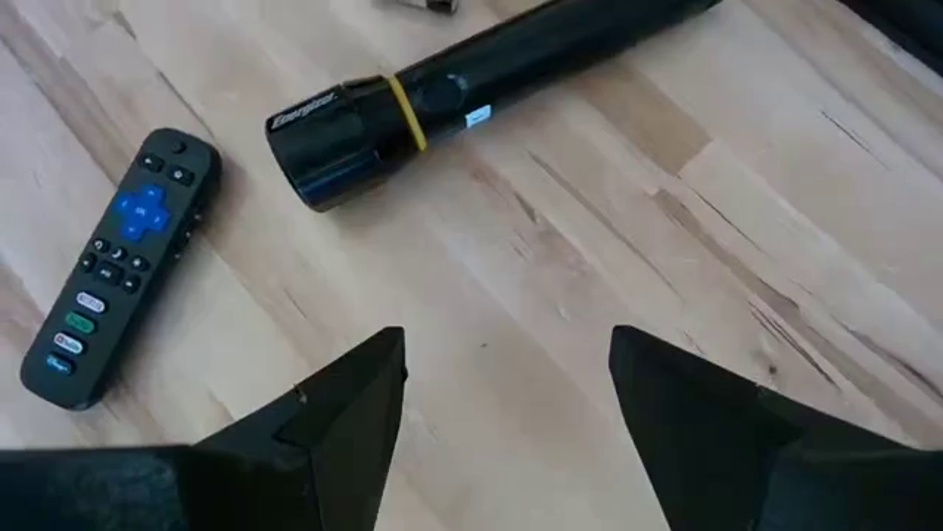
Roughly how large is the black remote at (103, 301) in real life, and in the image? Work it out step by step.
True size ≈ 13.8 cm
Edges: (49, 400), (195, 137)
Size in pixels = sqrt((195 - 49)^2 + (400 - 137)^2) = 301 px
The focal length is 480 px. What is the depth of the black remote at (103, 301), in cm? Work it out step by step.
Depth = focal length * true size / size in pixels = 480 * 13.8 / 301 = 22.0 cm
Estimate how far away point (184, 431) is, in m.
0.230
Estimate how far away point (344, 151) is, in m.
0.203
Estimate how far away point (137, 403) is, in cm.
23.4
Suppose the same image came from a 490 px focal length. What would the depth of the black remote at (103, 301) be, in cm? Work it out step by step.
Depth = focal length * true size / size in pixels = 490 * 13.8 / 301 = 22.5 cm
